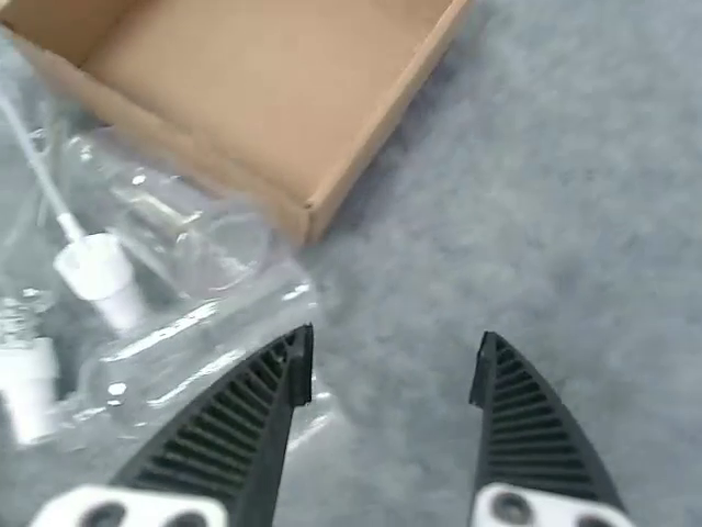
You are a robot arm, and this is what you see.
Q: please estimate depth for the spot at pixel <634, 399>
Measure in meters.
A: about 0.240 meters
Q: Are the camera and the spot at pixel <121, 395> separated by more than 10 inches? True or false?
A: false
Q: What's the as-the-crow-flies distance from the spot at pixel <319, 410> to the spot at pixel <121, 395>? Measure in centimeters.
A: about 8.5 centimeters
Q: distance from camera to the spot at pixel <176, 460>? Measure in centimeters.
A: about 8.4 centimeters
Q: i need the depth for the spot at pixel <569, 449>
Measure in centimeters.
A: about 9.0 centimeters
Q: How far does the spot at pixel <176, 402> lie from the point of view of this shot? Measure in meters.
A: about 0.214 meters
